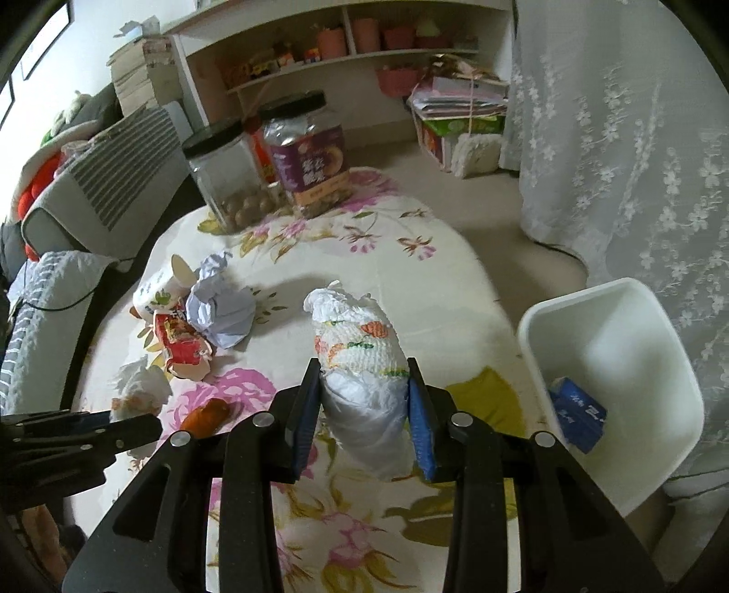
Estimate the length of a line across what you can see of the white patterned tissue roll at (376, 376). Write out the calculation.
Physical size ≈ 3.3 cm
Opposite edges: (323, 387), (408, 371)
Apparent size = √((408 - 323)² + (387 - 371)²) = 86 px
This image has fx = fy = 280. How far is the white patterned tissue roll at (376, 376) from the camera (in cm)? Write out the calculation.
Depth = focal length · physical size / apparent size = 280 · 3.3 / 86 = 10.7 cm
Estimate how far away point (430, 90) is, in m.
0.70
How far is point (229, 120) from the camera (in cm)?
30.6
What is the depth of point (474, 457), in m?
0.06
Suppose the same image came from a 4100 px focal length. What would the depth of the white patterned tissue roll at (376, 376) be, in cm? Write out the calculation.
Depth = focal length · physical size / apparent size = 4100 · 3.3 / 86 = 157.3 cm
